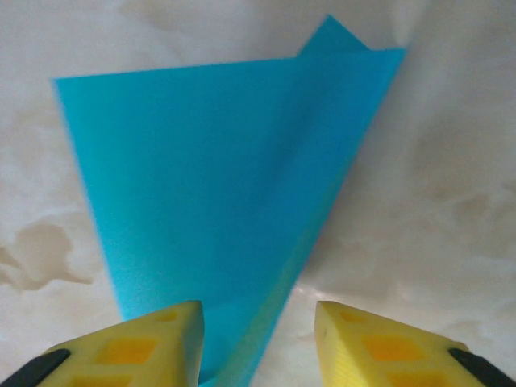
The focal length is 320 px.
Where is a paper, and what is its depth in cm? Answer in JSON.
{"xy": [214, 165], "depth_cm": 9.7}
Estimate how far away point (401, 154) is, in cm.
9.0
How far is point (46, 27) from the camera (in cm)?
10.0
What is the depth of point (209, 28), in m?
0.091
